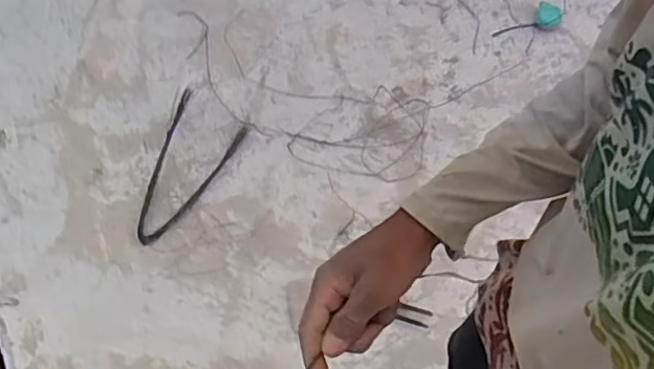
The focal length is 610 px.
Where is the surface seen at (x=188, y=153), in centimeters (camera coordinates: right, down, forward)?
(-38.9, -8.7, 170.1)

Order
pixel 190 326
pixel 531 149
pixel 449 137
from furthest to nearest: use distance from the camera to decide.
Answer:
pixel 449 137
pixel 190 326
pixel 531 149

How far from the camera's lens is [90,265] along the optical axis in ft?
5.182

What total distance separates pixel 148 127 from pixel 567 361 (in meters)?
1.557

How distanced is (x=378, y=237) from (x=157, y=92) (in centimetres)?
146.3

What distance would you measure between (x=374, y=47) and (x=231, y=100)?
47.6 centimetres

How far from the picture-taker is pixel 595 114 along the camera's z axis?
1.607ft

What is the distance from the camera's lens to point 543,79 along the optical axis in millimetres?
1799

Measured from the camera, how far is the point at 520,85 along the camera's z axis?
179.7cm

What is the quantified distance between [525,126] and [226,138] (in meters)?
1.283

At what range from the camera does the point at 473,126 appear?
5.789 feet

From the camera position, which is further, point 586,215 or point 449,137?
point 449,137

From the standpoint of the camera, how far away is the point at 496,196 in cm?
50.7

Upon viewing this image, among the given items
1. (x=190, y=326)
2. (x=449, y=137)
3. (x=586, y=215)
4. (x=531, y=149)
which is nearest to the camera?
(x=586, y=215)

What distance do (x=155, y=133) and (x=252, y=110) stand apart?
28.5 cm

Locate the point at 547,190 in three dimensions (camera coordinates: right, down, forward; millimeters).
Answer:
(185, 5, 511)

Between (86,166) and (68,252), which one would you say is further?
(86,166)

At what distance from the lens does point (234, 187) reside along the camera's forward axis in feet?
5.471

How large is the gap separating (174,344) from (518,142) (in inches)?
47.34

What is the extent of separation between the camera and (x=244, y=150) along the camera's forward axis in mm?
1717

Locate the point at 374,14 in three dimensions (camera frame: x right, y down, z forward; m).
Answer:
(0.153, -0.546, 1.947)

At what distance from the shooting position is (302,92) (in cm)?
181.8

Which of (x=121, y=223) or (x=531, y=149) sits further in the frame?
(x=121, y=223)
